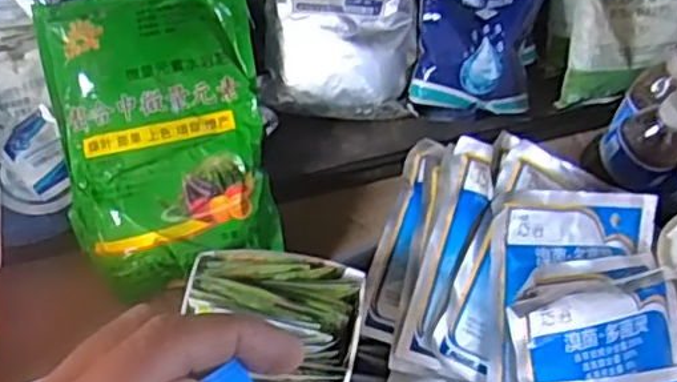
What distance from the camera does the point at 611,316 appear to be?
0.617m

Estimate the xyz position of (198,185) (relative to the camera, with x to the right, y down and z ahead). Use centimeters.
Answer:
(-14.4, -0.4, 75.7)

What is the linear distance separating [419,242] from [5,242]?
427mm

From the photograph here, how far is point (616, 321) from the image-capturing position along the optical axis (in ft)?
2.031

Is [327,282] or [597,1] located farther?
[597,1]

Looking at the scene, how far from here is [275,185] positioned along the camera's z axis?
84.2 cm

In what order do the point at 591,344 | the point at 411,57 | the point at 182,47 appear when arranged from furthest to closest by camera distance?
the point at 411,57 > the point at 182,47 > the point at 591,344

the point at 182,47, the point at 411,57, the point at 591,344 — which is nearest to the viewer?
the point at 591,344

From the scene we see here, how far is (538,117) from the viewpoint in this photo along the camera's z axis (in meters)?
0.918

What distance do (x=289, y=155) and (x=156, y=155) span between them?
0.155 metres

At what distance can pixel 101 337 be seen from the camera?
23.3cm

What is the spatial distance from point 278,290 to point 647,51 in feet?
1.709

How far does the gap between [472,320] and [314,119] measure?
1.049ft

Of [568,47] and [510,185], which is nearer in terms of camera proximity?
[510,185]

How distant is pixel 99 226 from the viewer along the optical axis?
74.8 cm

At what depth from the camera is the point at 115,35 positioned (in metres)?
0.763

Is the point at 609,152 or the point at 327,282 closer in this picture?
the point at 327,282

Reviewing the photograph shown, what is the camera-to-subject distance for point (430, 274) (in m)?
0.667

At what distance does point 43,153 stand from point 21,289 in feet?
0.485

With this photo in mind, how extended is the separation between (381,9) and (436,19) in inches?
2.37

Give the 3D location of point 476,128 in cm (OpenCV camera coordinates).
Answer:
(15.4, -6.9, 87.8)

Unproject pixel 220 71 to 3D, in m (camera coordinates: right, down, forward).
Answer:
(-0.123, -0.121, 0.772)

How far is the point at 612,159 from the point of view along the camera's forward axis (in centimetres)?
78.9
